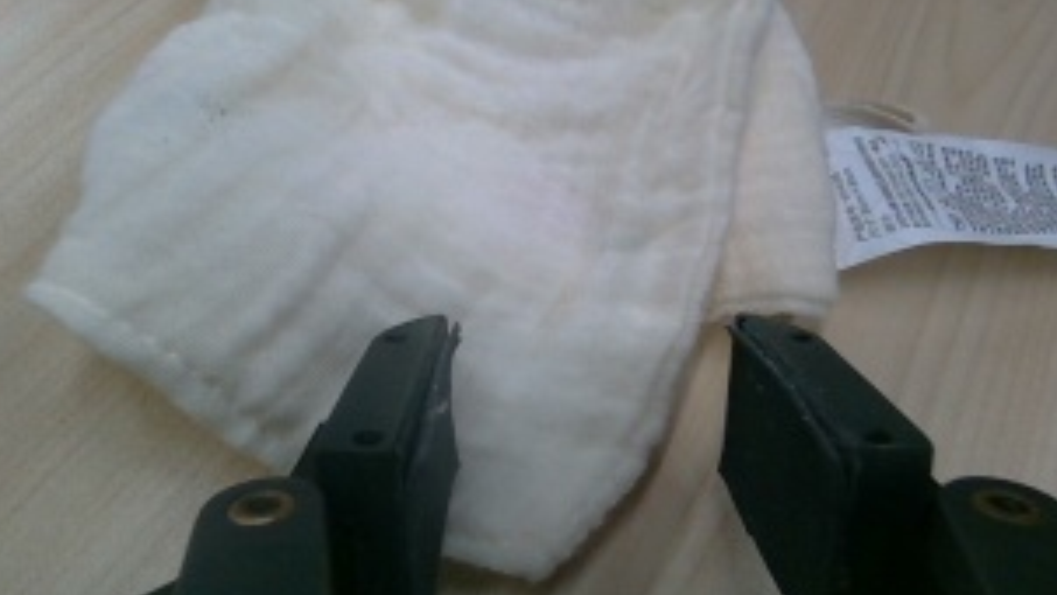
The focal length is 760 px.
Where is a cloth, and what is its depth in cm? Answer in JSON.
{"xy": [460, 127], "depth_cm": 11.5}
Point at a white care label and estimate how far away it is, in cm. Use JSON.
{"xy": [932, 190], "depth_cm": 13.8}
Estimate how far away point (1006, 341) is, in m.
0.136
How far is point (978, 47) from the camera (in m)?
0.178
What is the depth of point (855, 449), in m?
0.066
